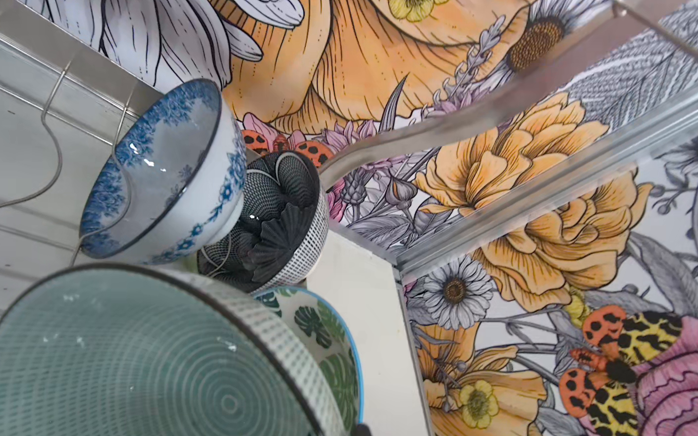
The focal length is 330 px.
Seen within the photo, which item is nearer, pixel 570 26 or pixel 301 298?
pixel 301 298

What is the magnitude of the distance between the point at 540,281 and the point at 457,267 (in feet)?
0.429

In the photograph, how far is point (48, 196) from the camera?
0.187 meters

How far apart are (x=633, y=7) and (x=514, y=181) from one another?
0.367 metres

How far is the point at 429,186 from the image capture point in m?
0.503

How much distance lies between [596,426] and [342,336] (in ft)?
1.313

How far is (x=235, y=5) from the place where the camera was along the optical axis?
0.294 m

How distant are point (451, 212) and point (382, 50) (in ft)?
0.961

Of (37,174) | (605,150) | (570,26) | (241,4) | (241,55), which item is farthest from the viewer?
(605,150)

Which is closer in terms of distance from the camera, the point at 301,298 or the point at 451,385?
the point at 301,298

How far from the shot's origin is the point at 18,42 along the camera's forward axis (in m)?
0.218

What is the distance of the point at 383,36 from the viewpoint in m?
0.332

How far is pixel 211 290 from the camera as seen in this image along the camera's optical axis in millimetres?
74

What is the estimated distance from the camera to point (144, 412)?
0.109m

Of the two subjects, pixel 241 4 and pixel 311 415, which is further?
pixel 241 4

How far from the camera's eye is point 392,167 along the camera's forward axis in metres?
0.462

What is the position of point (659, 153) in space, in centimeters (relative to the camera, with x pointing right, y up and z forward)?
(39.8, 7.5, 45.0)

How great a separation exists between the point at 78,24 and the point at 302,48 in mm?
186

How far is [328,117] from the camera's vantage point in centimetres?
38.9

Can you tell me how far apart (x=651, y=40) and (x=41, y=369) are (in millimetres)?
544

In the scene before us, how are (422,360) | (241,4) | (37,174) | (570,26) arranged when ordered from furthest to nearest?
(422,360) → (570,26) → (241,4) → (37,174)

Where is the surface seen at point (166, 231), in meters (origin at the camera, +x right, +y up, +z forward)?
(-0.090, -0.007, 0.162)

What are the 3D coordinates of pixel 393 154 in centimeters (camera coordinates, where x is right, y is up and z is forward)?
(3.5, 4.6, 27.8)
